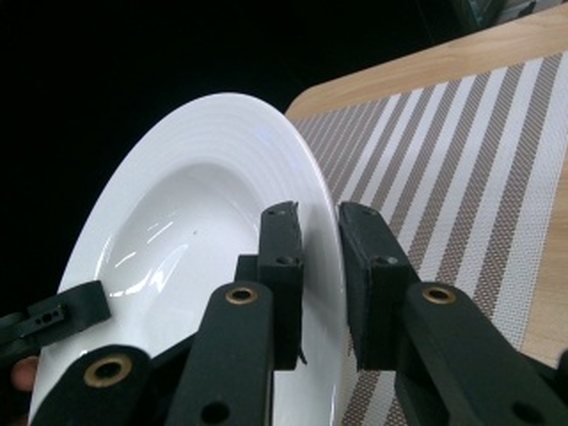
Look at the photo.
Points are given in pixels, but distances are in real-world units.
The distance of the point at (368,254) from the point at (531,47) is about 0.290 m.
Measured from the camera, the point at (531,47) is 0.278 m away.
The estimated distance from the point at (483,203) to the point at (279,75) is 1.014 m.
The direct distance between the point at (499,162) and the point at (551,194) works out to 0.041 m.
